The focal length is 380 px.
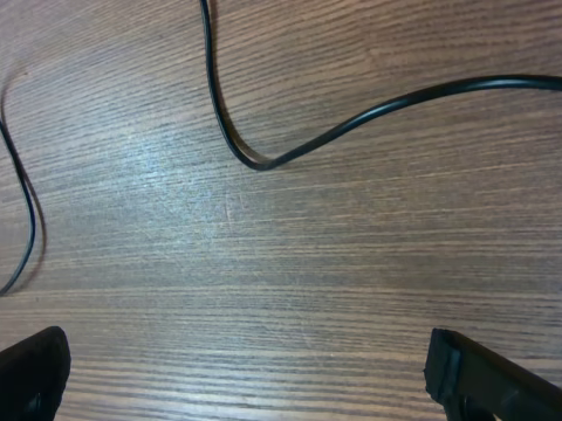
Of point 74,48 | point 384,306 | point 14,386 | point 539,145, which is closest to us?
point 14,386

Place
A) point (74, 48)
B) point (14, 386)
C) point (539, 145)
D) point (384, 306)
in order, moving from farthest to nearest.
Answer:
point (74, 48)
point (384, 306)
point (539, 145)
point (14, 386)

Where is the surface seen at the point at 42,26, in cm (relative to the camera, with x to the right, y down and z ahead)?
(-15.0, -11.6, 22.6)

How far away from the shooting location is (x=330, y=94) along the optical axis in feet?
0.56

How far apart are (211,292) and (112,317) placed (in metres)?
0.07

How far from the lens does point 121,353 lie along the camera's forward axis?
0.23 metres

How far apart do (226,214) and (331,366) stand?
3.52 inches

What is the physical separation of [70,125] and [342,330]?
197 mm

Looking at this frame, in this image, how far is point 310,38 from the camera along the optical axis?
0.563 ft

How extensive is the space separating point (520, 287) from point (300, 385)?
106mm

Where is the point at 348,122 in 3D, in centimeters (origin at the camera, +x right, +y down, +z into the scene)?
(2.9, -3.9, 16.8)

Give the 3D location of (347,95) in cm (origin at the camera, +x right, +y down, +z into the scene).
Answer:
(2.9, -5.1, 16.9)

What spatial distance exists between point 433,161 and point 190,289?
13.6cm

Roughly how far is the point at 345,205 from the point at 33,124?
0.21 m

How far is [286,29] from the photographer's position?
175mm

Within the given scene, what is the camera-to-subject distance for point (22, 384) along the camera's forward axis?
7.3 cm

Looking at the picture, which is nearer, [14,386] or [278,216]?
[14,386]

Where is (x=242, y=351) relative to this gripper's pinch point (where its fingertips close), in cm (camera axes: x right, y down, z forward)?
(-1.3, 3.9, 10.2)

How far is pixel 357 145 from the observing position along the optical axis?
0.17 m

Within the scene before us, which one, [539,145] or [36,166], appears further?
[36,166]

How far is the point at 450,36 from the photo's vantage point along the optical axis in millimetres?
154

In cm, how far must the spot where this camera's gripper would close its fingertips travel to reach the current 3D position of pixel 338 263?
8.8

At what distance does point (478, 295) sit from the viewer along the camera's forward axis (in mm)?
158

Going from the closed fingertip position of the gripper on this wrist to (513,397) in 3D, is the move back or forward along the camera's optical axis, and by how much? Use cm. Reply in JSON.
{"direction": "back", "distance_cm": 2.4}

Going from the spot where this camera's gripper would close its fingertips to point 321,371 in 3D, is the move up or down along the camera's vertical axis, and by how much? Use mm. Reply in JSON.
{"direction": "down", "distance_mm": 42}

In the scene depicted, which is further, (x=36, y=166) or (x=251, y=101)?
(x=36, y=166)

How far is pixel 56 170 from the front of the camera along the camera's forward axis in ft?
0.76
